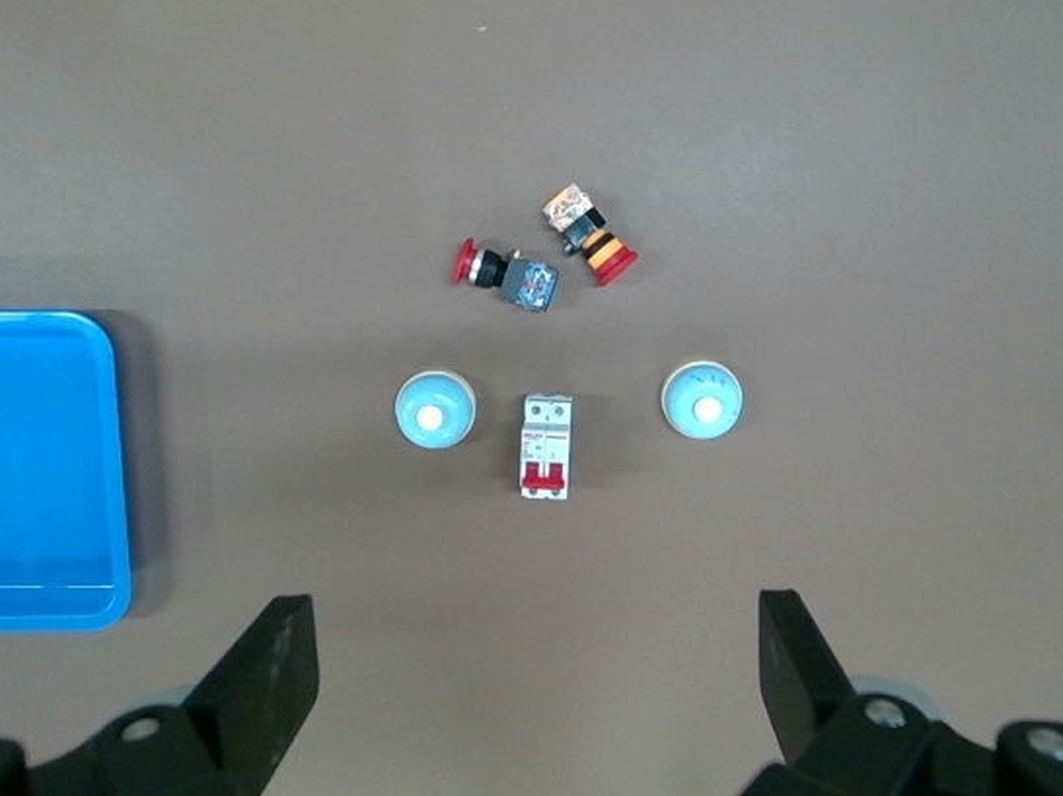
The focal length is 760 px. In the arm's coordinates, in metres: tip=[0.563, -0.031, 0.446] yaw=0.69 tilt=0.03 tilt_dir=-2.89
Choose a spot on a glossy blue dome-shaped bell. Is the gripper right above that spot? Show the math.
Glossy blue dome-shaped bell: at (437, 398)
Going straight down, the gripper lands at: (584, 348)
Error right in the image: about -0.113 m
Error up in the image: about -0.033 m
Image right, in the arm's axes = (cos(yaw), sin(yaw)) = (cos(0.69), sin(0.69)) = (0.771, 0.637)
Image up, in the arm's axes = (-sin(yaw), cos(yaw)) = (-0.637, 0.771)
Move = error right * image right + error up * image up = -0.113 * (0.771, 0.637) + (-0.033) * (-0.637, 0.771) = (-0.066, -0.097) m
New position = tip + move = (0.563, -0.031) + (-0.066, -0.097) = (0.497, -0.128) m
Length of the move = sqrt((-0.066)^2 + (-0.097)^2) = 0.117 m
Lined up (within 0.02 m)? 0.117 >= 0.02, so no
